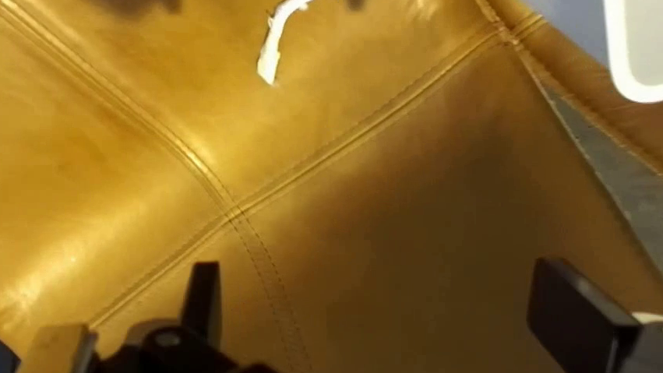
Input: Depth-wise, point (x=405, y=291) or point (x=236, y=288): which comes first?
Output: Point (x=405, y=291).
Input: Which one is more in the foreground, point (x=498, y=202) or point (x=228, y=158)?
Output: Point (x=498, y=202).
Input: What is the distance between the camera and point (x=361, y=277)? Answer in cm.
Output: 34 centimeters.
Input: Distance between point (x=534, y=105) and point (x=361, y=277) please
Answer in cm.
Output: 13 centimeters.
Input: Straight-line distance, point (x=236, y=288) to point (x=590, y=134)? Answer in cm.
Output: 23 centimeters.
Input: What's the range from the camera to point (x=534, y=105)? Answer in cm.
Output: 32 centimeters.
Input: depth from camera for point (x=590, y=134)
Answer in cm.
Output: 32 centimeters.
